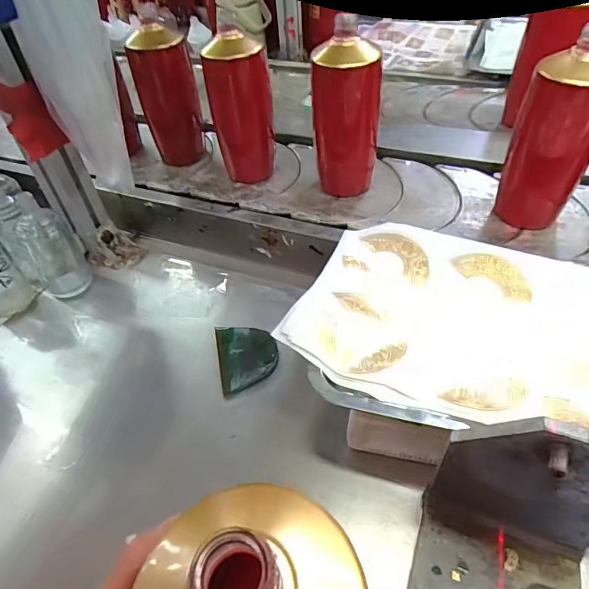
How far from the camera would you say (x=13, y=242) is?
485 millimetres

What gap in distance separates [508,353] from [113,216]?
515 millimetres

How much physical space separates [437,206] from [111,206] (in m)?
0.436

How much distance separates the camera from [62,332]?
0.547m

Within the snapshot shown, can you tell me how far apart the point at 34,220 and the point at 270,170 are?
307 millimetres

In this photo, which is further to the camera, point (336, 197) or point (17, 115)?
point (336, 197)

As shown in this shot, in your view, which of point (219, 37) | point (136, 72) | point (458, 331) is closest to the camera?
point (458, 331)

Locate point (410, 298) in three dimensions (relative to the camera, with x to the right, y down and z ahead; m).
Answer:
(0.108, 0.004, 0.402)

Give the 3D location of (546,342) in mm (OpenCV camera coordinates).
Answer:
(214, 40, 366)

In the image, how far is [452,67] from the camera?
828 millimetres

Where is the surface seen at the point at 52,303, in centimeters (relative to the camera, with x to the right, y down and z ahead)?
(-28.8, 1.0, 51.3)

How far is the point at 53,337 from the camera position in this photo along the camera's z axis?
1.786ft

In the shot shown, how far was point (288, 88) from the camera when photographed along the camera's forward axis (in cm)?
87.2

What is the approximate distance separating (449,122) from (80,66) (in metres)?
0.584

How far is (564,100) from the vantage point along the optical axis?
419 mm

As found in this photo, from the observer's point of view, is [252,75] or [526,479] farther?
[252,75]

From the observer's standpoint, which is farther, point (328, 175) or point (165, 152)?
point (165, 152)

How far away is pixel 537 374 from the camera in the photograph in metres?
0.340

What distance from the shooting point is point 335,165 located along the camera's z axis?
1.842 feet

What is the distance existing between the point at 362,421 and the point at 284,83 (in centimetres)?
76.2

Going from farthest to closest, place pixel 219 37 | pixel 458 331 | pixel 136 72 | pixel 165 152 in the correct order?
pixel 165 152, pixel 136 72, pixel 219 37, pixel 458 331

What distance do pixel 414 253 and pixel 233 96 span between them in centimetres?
30.9

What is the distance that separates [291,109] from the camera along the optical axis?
0.837 meters
